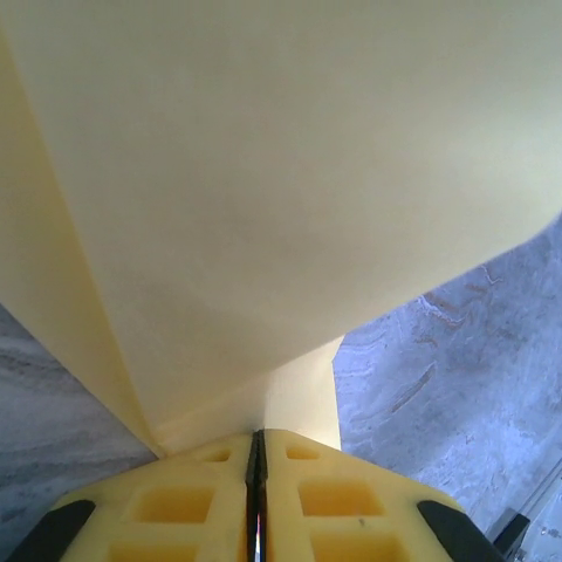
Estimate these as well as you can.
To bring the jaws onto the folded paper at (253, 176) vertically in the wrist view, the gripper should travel 5.5 cm up.
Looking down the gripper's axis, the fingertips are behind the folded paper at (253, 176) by 0.6 cm.
